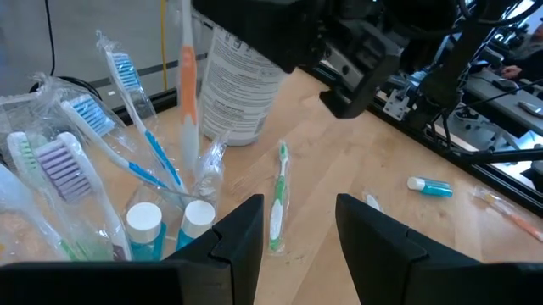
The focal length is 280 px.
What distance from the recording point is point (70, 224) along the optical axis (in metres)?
0.135

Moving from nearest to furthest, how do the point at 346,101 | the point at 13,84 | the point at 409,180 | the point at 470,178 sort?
1. the point at 346,101
2. the point at 409,180
3. the point at 470,178
4. the point at 13,84

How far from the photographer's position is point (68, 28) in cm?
193.8

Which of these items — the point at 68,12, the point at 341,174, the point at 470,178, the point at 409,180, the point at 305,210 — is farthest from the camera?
the point at 68,12

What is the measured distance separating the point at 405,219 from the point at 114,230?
16.51 inches

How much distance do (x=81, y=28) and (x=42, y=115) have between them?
2441mm

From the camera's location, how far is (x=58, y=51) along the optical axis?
1725 mm

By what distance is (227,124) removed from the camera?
0.383 m

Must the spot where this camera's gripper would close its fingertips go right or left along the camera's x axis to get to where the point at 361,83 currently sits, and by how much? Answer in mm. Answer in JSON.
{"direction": "right", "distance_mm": 43}

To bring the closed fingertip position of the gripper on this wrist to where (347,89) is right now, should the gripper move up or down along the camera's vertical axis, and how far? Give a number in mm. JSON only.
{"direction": "up", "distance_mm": 61}

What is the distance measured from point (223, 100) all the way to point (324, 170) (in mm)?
201

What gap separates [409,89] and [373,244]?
27.63 inches

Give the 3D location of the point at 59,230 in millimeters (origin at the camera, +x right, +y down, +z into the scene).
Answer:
(-108, 38, 138)

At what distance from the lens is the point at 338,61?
179 millimetres

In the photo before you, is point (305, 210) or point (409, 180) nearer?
point (305, 210)

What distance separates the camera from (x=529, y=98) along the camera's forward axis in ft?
3.659

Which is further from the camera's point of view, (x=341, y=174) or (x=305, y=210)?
(x=341, y=174)

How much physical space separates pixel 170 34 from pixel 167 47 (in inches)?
10.67

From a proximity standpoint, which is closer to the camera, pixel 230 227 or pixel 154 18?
pixel 230 227

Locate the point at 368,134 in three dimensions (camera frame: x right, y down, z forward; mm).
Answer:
(206, -45, 597)

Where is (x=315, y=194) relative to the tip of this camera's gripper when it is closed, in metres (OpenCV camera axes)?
(0.051, 0.039, 0.296)

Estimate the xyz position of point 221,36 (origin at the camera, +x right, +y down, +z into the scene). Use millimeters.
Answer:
(-62, -139, 321)

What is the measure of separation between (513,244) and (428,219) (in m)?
0.186

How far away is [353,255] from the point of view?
0.088 metres

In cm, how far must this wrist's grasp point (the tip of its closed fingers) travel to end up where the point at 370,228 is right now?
3.8

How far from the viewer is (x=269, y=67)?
0.333 metres

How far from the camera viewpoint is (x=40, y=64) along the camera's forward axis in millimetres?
1582
